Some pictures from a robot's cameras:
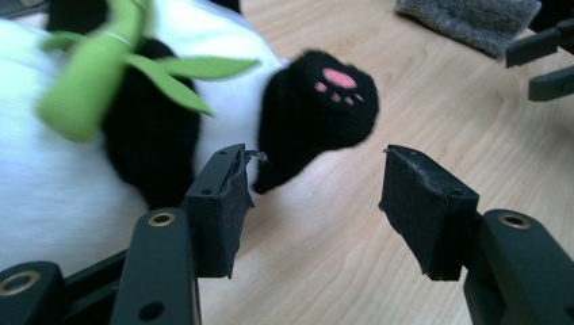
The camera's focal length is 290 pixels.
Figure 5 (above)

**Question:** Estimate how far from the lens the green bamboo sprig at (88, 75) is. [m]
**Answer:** ~0.10 m.

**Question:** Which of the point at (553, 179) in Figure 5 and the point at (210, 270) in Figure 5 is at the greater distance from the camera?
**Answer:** The point at (553, 179) in Figure 5.

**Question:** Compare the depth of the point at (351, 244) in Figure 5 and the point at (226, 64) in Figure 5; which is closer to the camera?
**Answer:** The point at (226, 64) in Figure 5.

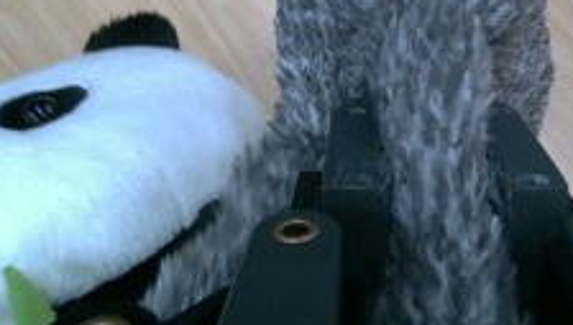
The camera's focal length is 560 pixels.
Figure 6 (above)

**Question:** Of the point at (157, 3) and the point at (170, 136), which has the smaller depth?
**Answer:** The point at (170, 136).

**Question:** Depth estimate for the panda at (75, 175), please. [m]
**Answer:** ~0.16 m.

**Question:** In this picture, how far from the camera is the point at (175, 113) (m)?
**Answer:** ~0.18 m.

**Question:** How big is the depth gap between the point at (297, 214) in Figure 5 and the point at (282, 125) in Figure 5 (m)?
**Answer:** ~0.07 m.

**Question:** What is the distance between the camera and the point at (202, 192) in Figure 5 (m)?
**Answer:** ~0.08 m.

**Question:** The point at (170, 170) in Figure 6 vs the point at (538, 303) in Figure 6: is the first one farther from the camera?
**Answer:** Yes.

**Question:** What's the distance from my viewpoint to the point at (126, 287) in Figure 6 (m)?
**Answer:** ~0.16 m.

